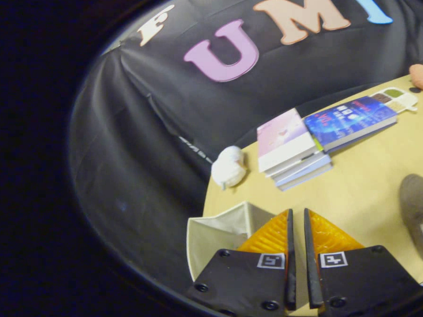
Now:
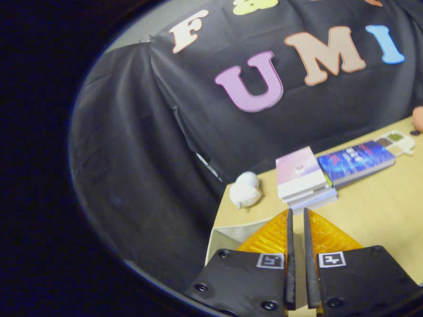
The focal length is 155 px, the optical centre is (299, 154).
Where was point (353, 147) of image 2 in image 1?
[345, 104]
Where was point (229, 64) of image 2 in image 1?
[197, 40]
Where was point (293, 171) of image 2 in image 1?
[276, 137]
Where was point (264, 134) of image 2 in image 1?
[245, 103]
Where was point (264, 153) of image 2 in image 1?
[248, 123]
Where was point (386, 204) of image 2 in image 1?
[392, 170]
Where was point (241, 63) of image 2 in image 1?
[209, 36]
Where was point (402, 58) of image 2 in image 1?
[390, 20]
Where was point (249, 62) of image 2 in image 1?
[218, 33]
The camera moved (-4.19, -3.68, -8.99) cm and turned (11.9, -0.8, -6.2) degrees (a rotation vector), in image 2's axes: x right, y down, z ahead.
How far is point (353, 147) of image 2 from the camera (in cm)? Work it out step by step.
Match in image 1: (345, 104)
Lens distortion: too large to triangulate
Depth ~ 65.2 cm
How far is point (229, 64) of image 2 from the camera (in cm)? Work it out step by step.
Match in image 1: (197, 40)
Lens distortion: too large to triangulate
Depth ~ 58.9 cm
